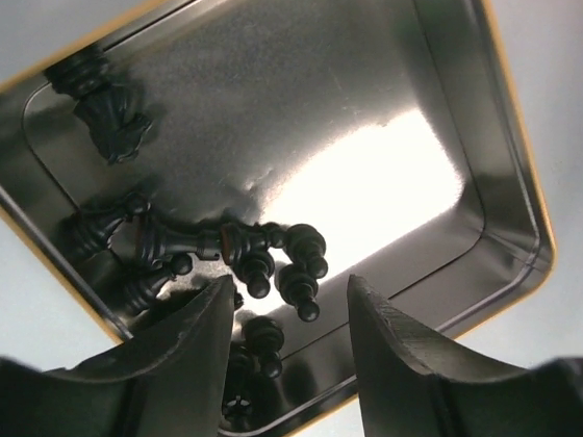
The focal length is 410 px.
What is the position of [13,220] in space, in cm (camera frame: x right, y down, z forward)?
(-9.2, 0.1, 13.4)

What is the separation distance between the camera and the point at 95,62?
0.494ft

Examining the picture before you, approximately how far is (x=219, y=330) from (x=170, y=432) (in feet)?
0.149

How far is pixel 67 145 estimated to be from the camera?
176mm

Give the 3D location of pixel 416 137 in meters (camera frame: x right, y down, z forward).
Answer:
(0.064, -0.041, 0.207)

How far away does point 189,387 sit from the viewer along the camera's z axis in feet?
0.291

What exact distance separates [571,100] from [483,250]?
97 mm

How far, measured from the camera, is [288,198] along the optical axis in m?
0.205

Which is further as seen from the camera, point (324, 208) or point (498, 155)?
point (324, 208)

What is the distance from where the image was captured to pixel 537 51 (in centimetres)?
21.3

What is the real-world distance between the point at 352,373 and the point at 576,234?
0.577 feet

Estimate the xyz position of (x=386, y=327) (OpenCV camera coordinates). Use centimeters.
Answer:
(2.2, 2.5, 9.4)

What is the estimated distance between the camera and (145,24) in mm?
166

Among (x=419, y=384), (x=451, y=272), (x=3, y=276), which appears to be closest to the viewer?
(x=419, y=384)

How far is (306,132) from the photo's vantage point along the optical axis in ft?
0.645

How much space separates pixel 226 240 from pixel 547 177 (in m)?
0.192

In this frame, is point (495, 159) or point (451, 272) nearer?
point (495, 159)

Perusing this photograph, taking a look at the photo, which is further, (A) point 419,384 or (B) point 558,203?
(B) point 558,203

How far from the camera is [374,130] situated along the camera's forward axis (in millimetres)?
202

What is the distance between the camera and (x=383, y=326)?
0.094 metres

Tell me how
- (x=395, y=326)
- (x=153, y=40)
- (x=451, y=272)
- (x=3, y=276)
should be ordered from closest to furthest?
(x=395, y=326)
(x=153, y=40)
(x=3, y=276)
(x=451, y=272)

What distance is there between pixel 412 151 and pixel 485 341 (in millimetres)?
150

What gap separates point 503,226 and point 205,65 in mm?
169
